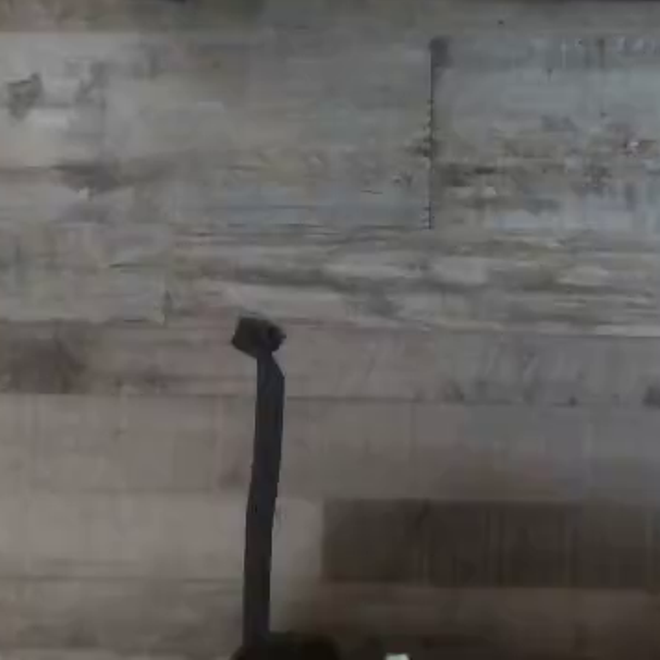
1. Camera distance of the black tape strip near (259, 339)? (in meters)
0.755m.
